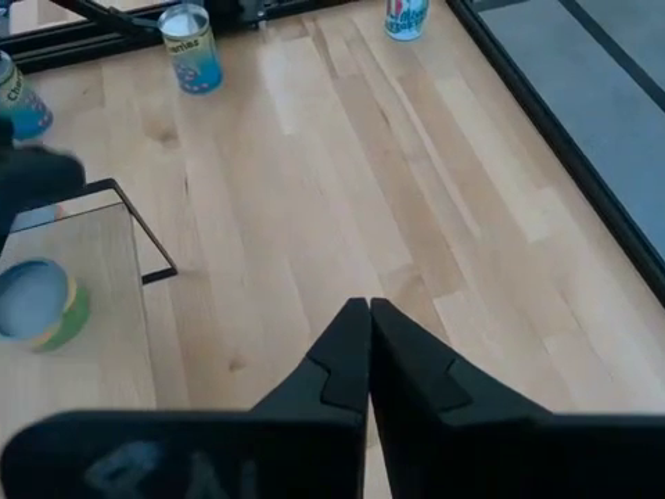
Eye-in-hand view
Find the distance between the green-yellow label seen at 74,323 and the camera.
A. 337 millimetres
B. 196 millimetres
A
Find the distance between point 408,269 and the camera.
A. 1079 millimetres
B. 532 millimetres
B
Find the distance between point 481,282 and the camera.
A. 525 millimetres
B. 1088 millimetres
A
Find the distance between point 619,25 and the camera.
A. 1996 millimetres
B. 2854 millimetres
A
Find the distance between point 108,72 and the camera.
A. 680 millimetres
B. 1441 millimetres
A
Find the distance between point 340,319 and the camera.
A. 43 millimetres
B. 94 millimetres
B
